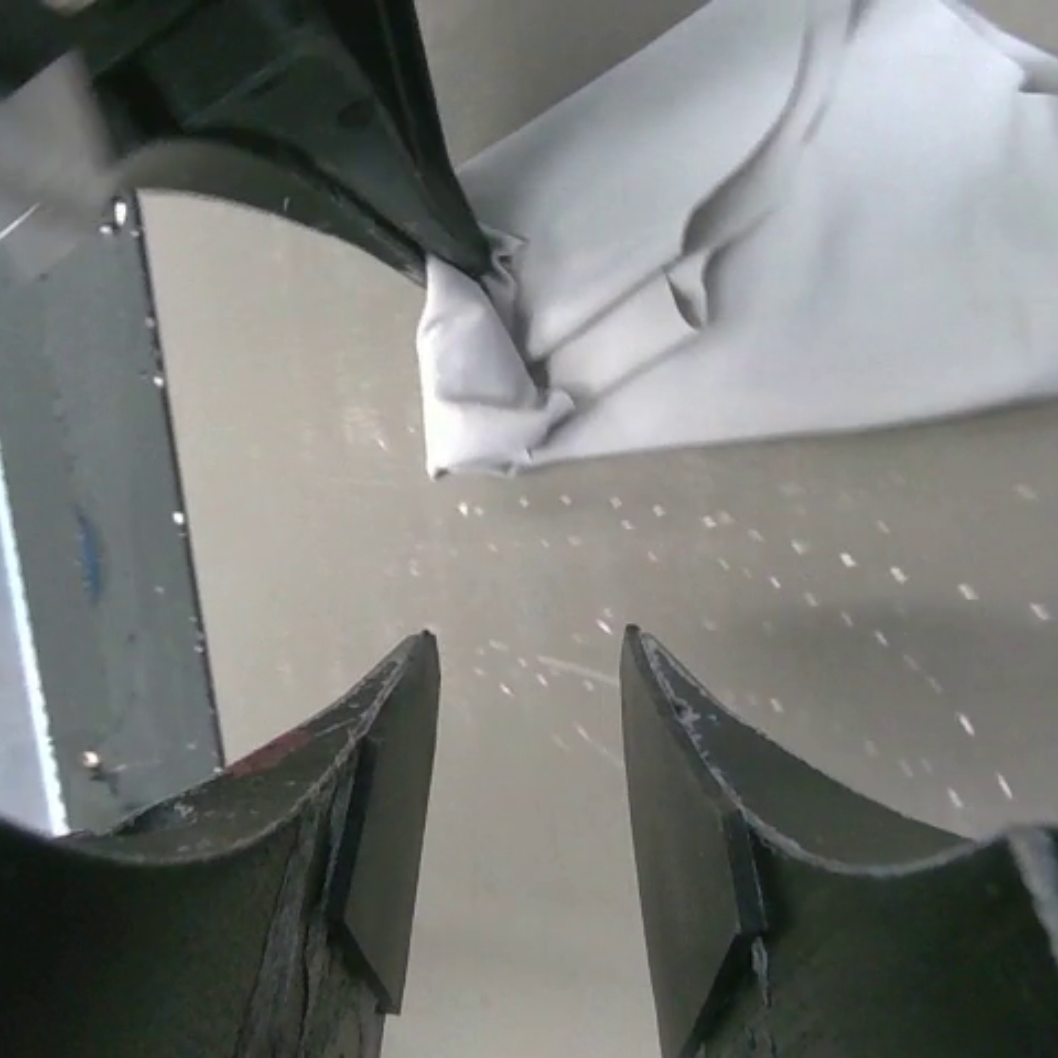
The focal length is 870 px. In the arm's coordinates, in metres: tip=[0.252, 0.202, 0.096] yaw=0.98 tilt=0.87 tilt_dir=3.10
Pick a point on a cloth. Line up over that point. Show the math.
Cloth: pixel (812, 219)
Spot straight below the gripper: (714, 566)
Offset right in the image ≈ 0.020 m
Offset up in the image ≈ 0.085 m
Image right, in the arm's axes = (cos(yaw), sin(yaw)) = (cos(0.98), sin(0.98)) = (0.557, 0.830)
Image up, in the arm's axes = (-sin(yaw), cos(yaw)) = (-0.830, 0.557)
Move = offset right × image right + offset up × image up = 0.020 × (0.557, 0.830) + 0.085 × (-0.830, 0.557) = (-0.059, 0.064) m
Target = tip + move = (0.252, 0.202) + (-0.059, 0.064) = (0.193, 0.266) m
Distance to move = √((-0.059)² + 0.064²) = 0.087 m
Lined up to begin with (within 0.02 m)? 0.087 ≥ 0.02, so no
